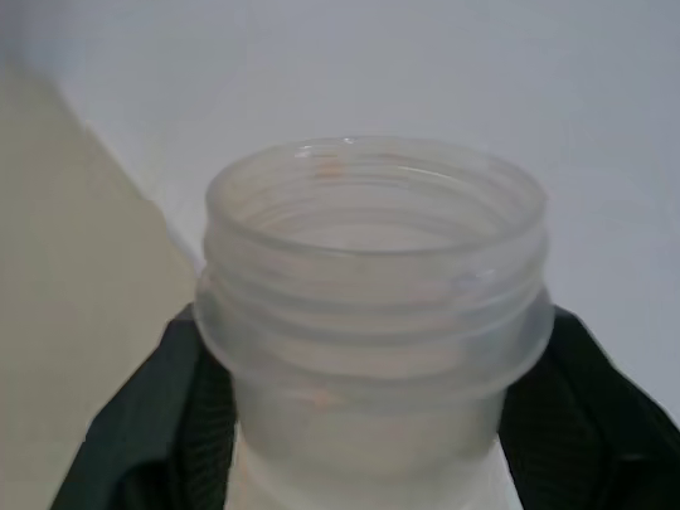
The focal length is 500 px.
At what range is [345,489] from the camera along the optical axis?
0.258 ft

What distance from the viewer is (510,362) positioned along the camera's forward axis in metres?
0.07

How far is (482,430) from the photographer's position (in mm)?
78

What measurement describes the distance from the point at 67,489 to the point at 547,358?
0.06 m

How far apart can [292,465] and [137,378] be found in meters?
0.03

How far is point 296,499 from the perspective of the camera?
84mm

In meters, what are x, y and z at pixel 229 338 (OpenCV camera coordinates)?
(-0.016, 0.012, 0.070)

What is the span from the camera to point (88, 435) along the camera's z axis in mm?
62

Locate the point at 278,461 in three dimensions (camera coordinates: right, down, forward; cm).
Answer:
(-1.0, 3.3, 7.8)

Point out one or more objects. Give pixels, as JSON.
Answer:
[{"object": "empty flask", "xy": [373, 336]}]

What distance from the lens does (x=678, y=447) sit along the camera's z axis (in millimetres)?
64

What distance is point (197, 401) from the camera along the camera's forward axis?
6.3 cm

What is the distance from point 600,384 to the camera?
0.07 meters
